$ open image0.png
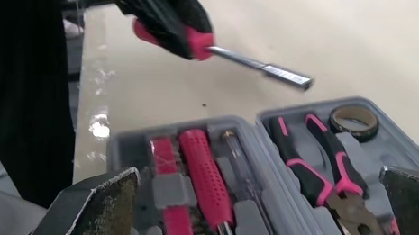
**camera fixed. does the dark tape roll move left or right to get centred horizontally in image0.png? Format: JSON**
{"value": "left"}

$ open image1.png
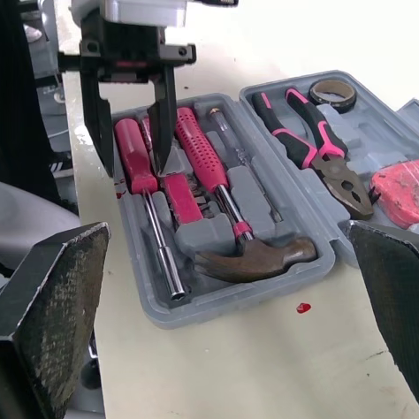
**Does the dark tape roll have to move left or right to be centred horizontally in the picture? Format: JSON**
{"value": "left"}

